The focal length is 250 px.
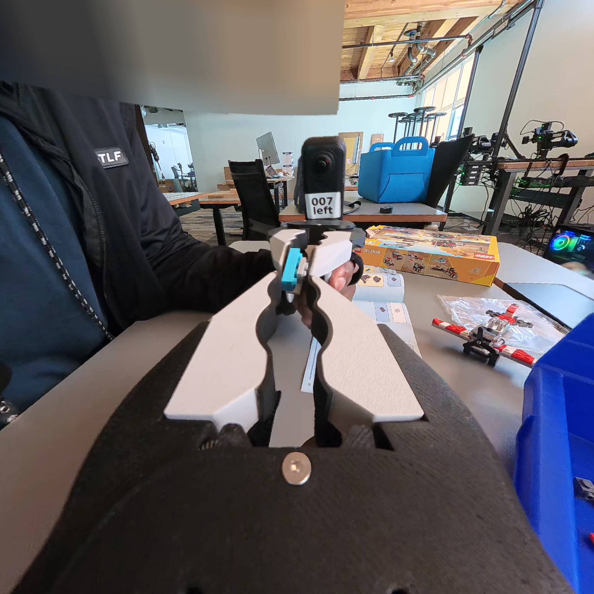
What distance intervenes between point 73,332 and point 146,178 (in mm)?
225

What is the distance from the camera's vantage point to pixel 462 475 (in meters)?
0.054

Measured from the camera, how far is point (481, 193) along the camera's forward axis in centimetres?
343.2

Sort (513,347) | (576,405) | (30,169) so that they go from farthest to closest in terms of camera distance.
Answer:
(513,347), (30,169), (576,405)

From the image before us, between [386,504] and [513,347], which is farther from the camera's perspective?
[513,347]

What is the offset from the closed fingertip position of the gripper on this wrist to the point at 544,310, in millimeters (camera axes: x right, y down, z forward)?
(368, 35, 216)

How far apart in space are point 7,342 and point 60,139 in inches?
7.94

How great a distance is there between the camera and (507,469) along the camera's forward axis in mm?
180

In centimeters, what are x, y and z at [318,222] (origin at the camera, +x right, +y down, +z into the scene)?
(2.3, -8.1, 27.0)

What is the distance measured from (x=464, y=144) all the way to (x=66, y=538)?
1.638 meters

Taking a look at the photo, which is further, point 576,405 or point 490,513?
point 576,405

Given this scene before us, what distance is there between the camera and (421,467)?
0.051 meters

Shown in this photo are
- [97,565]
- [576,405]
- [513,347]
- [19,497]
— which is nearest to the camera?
[97,565]

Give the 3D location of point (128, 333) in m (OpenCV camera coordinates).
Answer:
(-0.230, 0.050, 0.341)

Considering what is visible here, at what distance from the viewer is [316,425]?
0.696 ft

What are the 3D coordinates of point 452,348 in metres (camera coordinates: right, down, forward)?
(0.186, 0.061, 0.298)

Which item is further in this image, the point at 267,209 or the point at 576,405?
the point at 267,209

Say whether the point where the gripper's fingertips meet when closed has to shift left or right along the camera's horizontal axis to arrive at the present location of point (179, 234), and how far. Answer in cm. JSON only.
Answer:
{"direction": "left", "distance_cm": 19.3}

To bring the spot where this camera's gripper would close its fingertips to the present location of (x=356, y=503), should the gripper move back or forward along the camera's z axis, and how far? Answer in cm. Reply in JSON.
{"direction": "back", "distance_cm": 10.7}

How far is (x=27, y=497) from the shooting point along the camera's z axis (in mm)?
172

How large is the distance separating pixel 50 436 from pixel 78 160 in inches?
10.33

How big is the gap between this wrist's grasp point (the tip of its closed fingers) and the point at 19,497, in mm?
245

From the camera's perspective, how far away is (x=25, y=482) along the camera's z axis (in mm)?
180

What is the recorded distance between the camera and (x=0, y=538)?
153mm

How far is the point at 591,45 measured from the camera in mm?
2419

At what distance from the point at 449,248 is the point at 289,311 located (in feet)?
1.160

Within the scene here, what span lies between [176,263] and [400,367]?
1.211ft
